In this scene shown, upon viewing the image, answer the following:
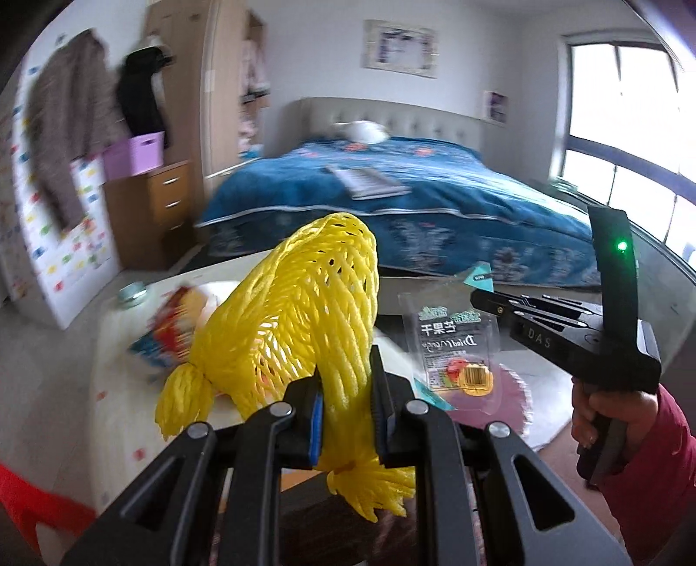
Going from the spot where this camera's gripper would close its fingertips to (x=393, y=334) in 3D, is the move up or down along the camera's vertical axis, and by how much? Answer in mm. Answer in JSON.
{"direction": "down", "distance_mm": 116}

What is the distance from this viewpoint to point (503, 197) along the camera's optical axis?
2.217ft

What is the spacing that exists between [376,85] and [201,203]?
1963mm

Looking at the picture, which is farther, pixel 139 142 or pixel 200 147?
pixel 200 147

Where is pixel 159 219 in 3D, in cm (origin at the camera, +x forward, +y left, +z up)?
(114.9, 101.1, 40.4)

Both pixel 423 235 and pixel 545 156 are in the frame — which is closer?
pixel 423 235

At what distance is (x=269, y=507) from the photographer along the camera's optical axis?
42mm

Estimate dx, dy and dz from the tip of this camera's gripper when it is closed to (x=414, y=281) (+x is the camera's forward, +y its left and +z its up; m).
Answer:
(0.689, -0.209, 0.075)

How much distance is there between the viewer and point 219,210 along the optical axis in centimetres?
59.7

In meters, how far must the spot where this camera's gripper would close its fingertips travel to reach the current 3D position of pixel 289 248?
0.067

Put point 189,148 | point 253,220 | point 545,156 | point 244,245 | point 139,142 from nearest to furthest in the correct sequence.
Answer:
1. point 253,220
2. point 244,245
3. point 139,142
4. point 189,148
5. point 545,156

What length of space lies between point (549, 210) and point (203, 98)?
1.791 metres

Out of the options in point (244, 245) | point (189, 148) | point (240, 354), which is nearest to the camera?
point (240, 354)

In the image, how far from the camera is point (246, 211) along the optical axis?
60.5 centimetres

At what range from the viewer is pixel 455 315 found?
0.236 meters

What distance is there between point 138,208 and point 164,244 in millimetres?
264

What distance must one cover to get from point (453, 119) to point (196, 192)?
2368mm

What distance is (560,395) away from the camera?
730 millimetres

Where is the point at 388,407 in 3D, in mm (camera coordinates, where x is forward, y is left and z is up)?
(78, -13, -35)

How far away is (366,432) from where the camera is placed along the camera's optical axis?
9.0 centimetres

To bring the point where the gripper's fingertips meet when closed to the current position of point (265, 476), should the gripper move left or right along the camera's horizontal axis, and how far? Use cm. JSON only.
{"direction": "left", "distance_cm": 1.9}

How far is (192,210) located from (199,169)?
27.3 centimetres

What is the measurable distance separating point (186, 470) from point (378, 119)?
263.1 centimetres

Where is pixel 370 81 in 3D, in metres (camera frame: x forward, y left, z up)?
(1.980, -0.226, 2.042)

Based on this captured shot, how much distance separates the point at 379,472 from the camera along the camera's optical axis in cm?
9.0

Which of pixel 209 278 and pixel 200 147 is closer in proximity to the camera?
pixel 209 278

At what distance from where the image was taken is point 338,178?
673mm
